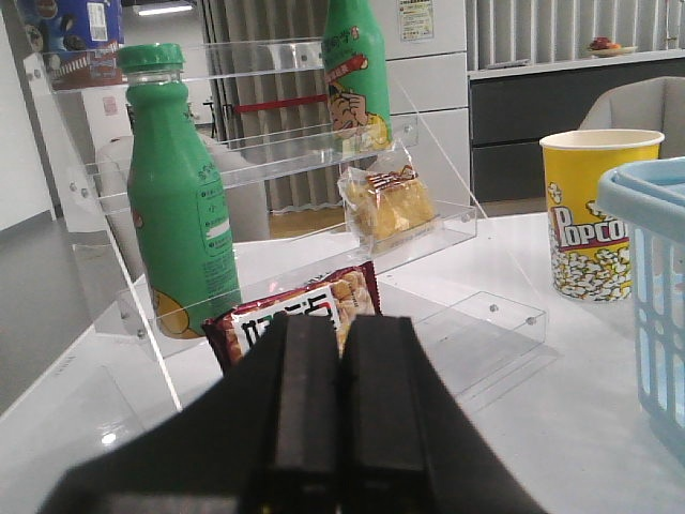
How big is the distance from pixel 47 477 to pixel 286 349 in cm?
41.0

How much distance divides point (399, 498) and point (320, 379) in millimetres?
28

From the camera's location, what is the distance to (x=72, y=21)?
0.435 metres

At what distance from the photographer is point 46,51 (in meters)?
0.439

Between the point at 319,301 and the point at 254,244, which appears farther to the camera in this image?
the point at 254,244

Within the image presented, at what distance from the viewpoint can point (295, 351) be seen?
10.0 centimetres

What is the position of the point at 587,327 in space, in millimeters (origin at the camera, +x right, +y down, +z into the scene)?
(250, 96, 542)

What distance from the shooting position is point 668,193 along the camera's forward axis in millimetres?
300

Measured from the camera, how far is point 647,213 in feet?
0.999

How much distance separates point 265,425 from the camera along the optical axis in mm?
77

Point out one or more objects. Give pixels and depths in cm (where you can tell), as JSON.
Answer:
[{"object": "popcorn cup", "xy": [594, 214]}, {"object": "bread", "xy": [387, 203], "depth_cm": 49.5}, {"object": "maroon-edged cracker packet", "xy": [294, 312]}]

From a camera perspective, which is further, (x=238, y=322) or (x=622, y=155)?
(x=622, y=155)

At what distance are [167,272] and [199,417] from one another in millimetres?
310

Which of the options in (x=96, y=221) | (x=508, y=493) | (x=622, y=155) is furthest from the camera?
(x=622, y=155)

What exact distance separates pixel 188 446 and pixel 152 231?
31.5cm

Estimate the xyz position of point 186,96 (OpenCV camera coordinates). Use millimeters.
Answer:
(-107, -93, 362)

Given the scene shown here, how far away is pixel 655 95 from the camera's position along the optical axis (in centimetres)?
179.2

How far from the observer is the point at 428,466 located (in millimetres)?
70
